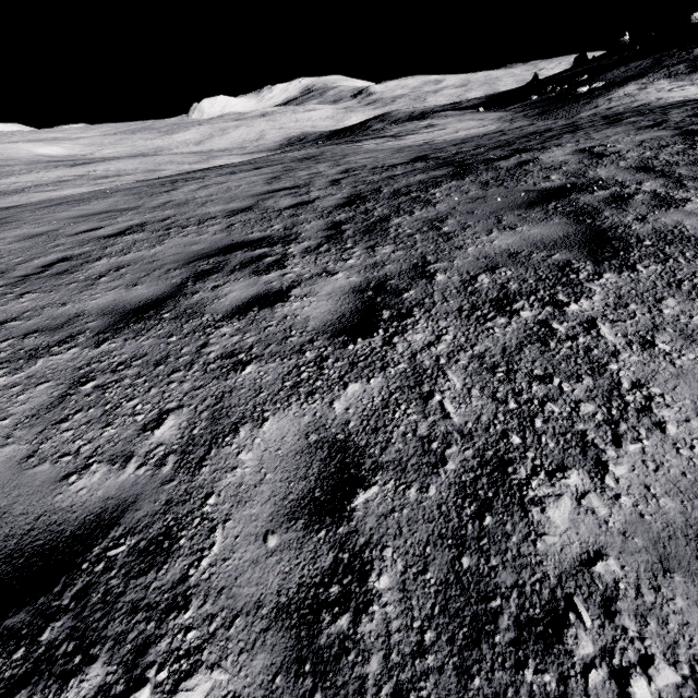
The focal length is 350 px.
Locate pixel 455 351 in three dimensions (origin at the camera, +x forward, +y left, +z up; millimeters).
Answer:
(2115, -644, -17)

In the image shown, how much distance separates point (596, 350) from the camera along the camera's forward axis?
1.92 m

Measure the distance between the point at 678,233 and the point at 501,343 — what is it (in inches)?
86.6

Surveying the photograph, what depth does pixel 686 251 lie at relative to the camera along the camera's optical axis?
8.70 feet

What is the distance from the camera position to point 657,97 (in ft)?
53.0

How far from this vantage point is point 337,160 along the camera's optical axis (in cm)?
1220

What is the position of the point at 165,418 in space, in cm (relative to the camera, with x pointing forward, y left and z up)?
(197, 104, -39)

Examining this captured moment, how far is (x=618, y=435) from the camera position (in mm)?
1479

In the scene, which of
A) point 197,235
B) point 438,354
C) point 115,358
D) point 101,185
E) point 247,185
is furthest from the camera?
point 101,185

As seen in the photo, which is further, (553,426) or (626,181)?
(626,181)

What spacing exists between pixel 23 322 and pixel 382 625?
4.17 m

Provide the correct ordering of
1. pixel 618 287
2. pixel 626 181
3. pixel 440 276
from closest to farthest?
pixel 618 287
pixel 440 276
pixel 626 181

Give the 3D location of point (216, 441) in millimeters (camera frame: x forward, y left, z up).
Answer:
(1778, 675, -470)

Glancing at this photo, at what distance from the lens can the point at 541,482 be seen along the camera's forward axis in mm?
1369

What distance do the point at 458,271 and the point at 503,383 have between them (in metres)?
1.47

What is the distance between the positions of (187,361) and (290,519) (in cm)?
149

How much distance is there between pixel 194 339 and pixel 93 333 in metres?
1.07

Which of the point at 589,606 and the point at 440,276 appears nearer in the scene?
the point at 589,606

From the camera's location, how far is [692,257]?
8.39ft

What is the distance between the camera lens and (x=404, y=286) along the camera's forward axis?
297 centimetres

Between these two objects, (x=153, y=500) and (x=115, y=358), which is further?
(x=115, y=358)

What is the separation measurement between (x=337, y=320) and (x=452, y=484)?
5.03ft

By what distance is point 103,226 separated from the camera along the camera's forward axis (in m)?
6.88
